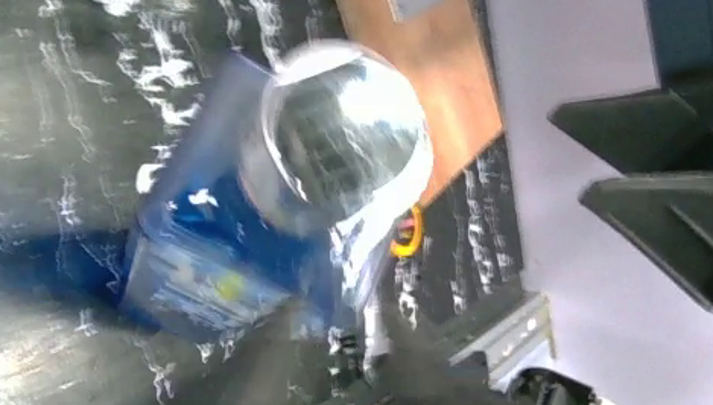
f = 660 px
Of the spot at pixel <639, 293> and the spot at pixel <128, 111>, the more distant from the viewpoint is the spot at pixel <639, 293>.
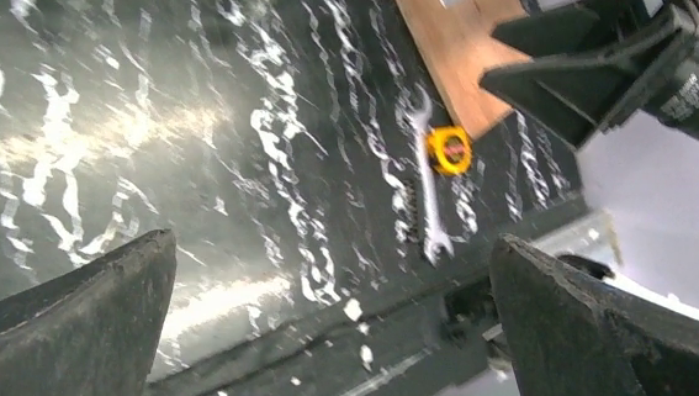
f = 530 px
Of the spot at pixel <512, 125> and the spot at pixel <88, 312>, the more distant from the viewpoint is the spot at pixel <512, 125>.
